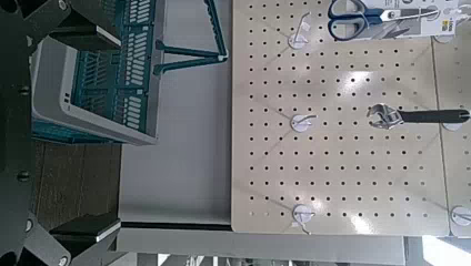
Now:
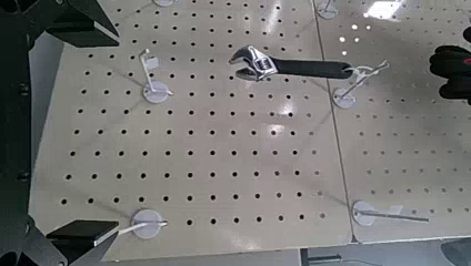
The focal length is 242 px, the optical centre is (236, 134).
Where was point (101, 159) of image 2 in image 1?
[269, 172]
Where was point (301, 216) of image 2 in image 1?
[408, 214]
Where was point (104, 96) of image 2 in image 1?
[265, 128]
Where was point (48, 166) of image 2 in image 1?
[239, 176]
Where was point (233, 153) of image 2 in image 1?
[357, 168]
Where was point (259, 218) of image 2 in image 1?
[376, 214]
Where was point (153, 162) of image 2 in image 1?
[303, 174]
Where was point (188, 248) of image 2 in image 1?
[329, 230]
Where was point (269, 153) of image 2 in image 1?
[384, 168]
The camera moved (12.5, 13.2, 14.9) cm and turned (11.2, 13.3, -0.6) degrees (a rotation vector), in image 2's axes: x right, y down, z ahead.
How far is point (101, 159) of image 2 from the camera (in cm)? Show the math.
Same point in image 1: (269, 172)
Lens distortion: small
With the camera's turn undone = (269, 172) rotated by (-11.2, -13.3, 0.6) degrees = (212, 223)
Parallax in x = 212 - 101 = 111 px
Pixels from centre = 212 - 236 = -24 px
Depth = (focal length * move right - pixels from centre * move ahead) / parallax = (242 * 12.5 - (-24) * 14.9) / 111 = (3025 - (-357.6)) / 111 = 3382.6 / 111 = 30.5 cm
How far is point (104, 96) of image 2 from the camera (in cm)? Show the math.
Same point in image 1: (265, 128)
Lens distortion: small
With the camera's turn undone = (265, 128) rotated by (-11.2, -13.3, 0.6) degrees = (208, 176)
Parallax in x = 208 - 104 = 104 px
Pixels from centre = 208 - 236 = -28 px
Depth = (focal length * move right - pixels from centre * move ahead) / parallax = (242 * 12.5 - (-28) * 14.9) / 104 = (3025 - (-417.2)) / 104 = 3442.2 / 104 = 33.1 cm
